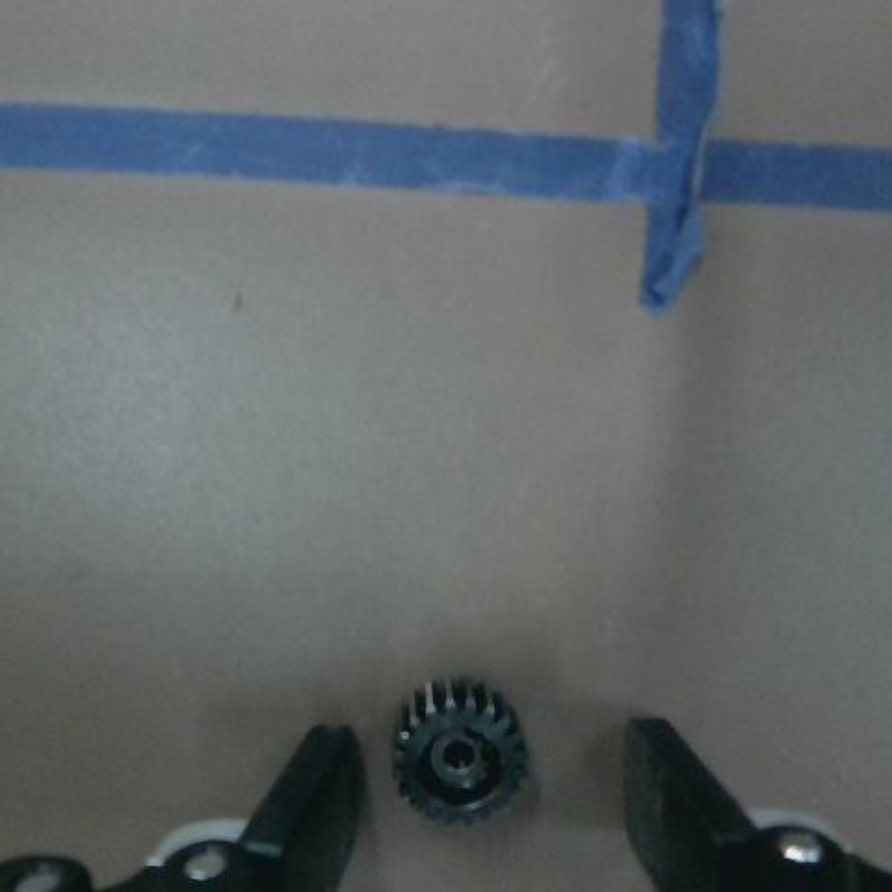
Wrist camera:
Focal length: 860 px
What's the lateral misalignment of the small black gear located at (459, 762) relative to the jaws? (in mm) 5 mm to the left
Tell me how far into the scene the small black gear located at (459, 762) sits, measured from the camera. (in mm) roughly 144 mm
